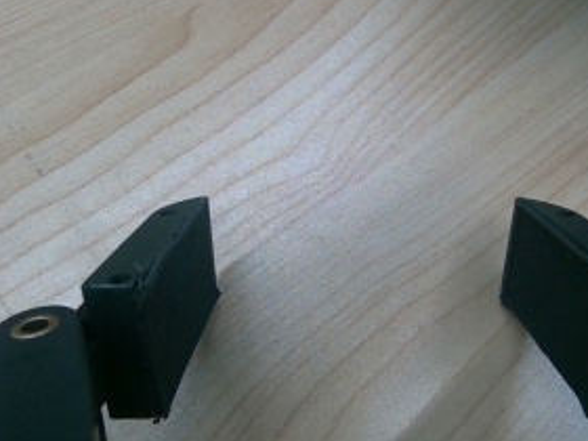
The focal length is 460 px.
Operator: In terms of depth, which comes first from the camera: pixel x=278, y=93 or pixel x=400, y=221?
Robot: pixel x=400, y=221
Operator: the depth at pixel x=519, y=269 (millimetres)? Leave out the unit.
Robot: 83
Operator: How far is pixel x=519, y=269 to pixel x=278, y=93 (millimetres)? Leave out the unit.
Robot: 83
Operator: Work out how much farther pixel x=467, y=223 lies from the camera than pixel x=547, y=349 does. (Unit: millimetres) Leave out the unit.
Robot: 38
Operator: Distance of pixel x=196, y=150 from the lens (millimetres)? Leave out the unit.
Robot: 125
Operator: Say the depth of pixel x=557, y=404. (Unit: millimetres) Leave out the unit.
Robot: 91
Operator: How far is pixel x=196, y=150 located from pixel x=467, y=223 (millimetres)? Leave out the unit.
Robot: 74
